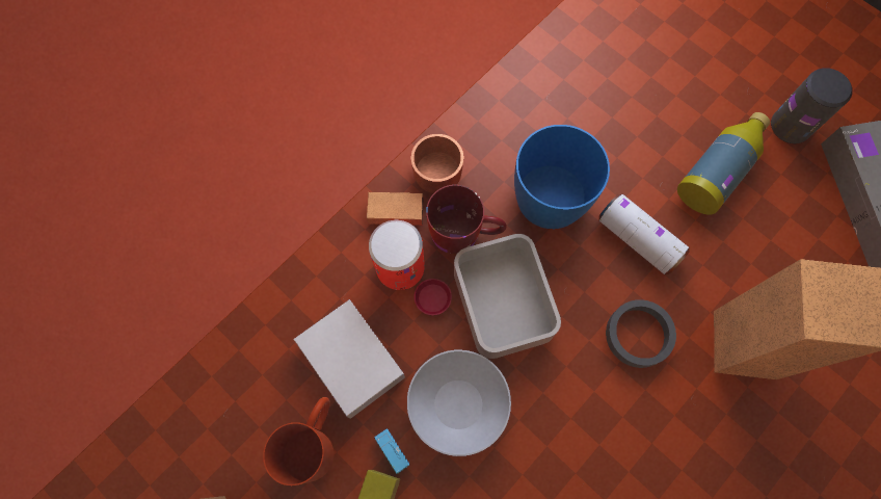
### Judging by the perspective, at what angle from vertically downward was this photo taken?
18°

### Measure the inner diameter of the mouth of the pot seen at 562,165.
13 centimetres

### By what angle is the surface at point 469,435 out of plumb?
51°

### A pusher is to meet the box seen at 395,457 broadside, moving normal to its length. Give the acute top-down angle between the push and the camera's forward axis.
56°

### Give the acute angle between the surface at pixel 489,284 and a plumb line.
90°

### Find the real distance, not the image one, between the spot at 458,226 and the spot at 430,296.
12 centimetres

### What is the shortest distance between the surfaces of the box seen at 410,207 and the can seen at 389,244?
3 centimetres

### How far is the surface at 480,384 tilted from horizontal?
37°

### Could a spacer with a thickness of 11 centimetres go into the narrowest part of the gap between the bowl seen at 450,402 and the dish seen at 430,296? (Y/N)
N

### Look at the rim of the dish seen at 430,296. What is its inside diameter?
5 centimetres

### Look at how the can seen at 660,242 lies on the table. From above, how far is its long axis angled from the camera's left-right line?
43°

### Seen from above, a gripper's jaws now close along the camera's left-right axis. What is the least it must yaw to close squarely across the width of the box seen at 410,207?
87°

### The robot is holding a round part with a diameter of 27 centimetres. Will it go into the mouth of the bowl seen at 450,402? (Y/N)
N

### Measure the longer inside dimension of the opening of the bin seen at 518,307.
15 centimetres

